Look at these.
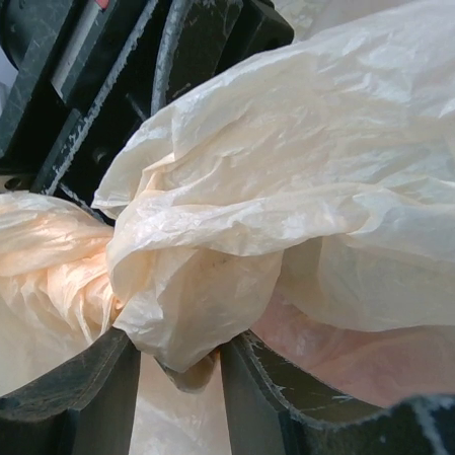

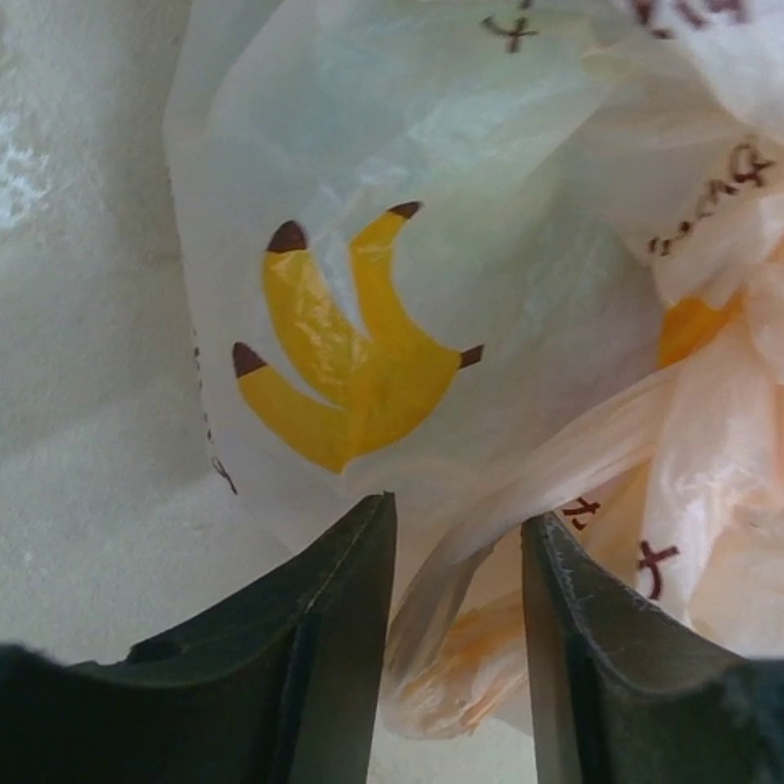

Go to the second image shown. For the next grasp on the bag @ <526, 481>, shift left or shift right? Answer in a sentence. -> Relative to the gripper, the bag @ <526, 481> is on the right.
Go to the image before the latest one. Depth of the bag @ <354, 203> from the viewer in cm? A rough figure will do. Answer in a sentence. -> The distance between the lens and the bag @ <354, 203> is 9 centimetres.
